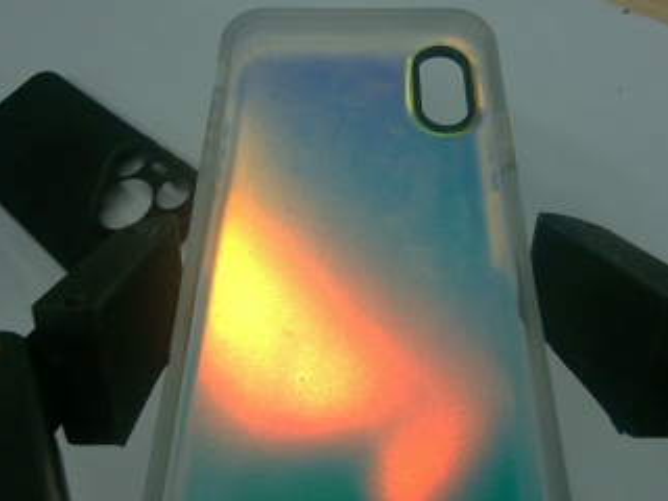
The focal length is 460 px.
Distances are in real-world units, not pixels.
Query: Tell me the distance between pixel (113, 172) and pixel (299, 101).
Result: about 164 mm
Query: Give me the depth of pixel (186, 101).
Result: about 261 mm
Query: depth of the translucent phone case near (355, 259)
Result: about 87 mm
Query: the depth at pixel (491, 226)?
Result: about 89 mm
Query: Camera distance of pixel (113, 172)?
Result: about 229 mm
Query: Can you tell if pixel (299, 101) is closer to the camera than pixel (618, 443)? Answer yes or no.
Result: yes
